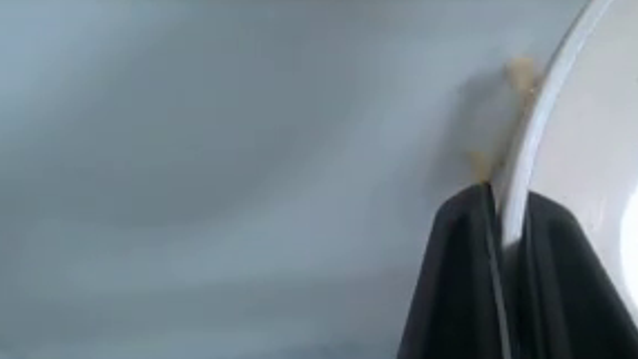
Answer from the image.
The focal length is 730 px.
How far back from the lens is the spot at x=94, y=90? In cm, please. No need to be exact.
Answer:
27
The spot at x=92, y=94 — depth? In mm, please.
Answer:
277
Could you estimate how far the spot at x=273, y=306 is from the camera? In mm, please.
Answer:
666
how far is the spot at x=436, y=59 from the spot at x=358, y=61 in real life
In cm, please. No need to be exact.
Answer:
3
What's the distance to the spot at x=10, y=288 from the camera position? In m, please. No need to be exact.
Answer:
0.51
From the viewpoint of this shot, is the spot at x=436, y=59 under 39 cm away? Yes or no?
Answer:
yes
